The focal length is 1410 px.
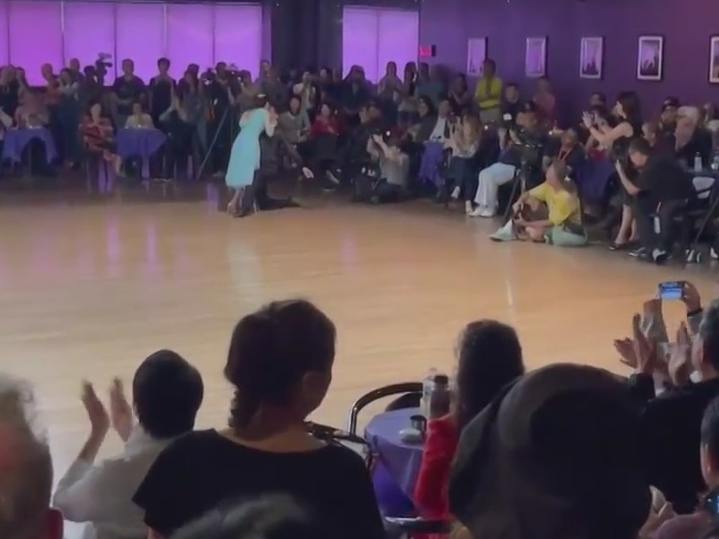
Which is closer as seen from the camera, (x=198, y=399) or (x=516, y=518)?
(x=516, y=518)

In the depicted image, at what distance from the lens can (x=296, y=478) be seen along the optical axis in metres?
2.30

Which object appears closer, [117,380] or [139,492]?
[139,492]

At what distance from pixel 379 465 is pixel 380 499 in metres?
0.20

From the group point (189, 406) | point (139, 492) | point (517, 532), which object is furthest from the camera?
point (189, 406)

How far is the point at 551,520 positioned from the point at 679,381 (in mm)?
1961

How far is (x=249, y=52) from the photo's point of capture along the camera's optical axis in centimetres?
1996

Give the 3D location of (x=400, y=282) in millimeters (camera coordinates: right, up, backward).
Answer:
(258, -80, -8789)

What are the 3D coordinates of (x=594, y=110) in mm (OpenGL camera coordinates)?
(2213, 1494, -13264)

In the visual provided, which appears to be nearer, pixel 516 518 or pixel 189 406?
pixel 516 518

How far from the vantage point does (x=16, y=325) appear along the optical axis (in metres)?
7.27

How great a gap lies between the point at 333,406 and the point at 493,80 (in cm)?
1010

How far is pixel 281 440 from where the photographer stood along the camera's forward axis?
7.86 ft

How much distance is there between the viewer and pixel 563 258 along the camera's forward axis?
10.1 meters

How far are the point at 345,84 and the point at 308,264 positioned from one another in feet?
25.3

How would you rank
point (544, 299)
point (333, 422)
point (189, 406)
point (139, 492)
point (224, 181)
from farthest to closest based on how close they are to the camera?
point (224, 181)
point (544, 299)
point (333, 422)
point (189, 406)
point (139, 492)

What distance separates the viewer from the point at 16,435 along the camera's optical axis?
57.1 inches

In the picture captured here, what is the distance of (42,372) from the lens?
6.31 m

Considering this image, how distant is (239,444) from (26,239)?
27.3 ft

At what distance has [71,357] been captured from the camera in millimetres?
6610

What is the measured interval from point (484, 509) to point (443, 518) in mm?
1182

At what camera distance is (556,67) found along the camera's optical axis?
15677 millimetres

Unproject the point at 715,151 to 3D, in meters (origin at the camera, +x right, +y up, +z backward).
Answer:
(2.94, 0.97, -11.62)
